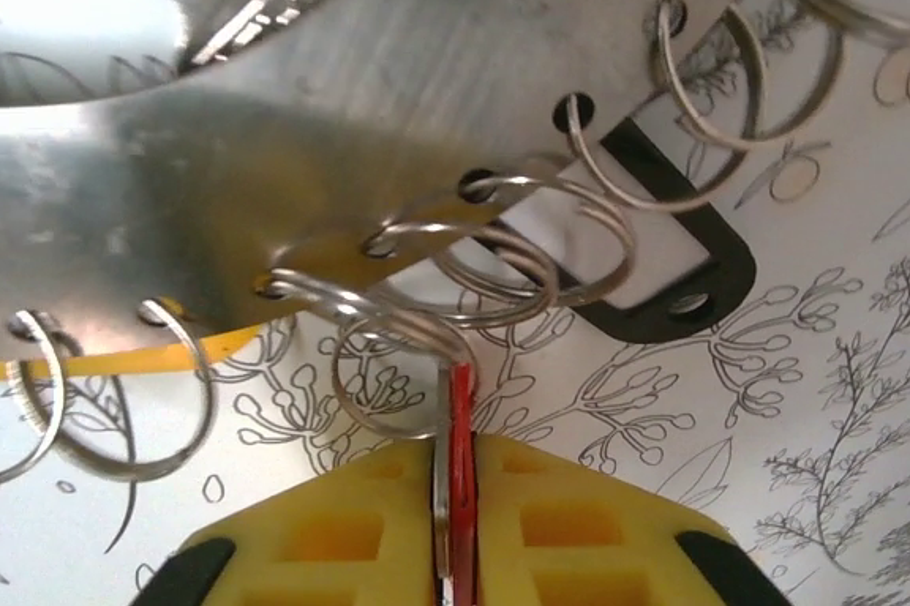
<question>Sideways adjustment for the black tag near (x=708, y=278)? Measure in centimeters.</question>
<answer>The left/right displacement of the black tag near (x=708, y=278) relative to the tool tip is 3.6 cm right.</answer>
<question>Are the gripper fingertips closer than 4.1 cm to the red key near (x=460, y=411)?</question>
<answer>yes</answer>
